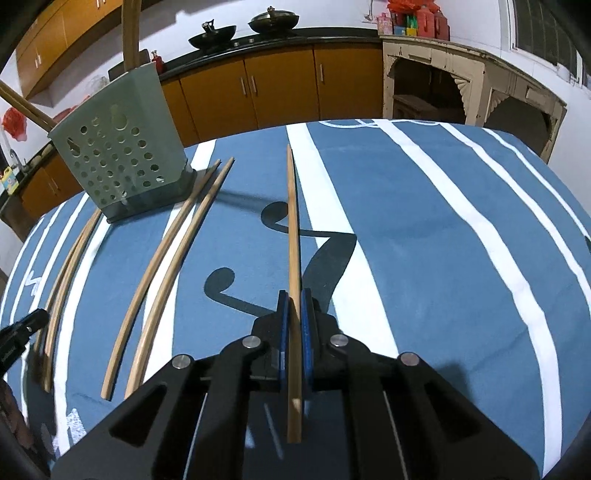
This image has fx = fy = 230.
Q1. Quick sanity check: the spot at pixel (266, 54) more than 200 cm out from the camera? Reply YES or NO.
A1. NO

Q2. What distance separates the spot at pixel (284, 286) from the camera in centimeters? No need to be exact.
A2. 14

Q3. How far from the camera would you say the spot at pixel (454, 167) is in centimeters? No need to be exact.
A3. 21

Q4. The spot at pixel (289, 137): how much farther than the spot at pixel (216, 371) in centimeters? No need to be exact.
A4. 22

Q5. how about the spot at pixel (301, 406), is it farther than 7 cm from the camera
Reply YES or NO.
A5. YES

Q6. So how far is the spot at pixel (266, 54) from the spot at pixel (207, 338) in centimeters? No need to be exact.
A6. 131

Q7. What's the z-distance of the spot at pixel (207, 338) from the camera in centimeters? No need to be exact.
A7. 12

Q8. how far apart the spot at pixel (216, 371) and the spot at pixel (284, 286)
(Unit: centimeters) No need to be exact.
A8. 8

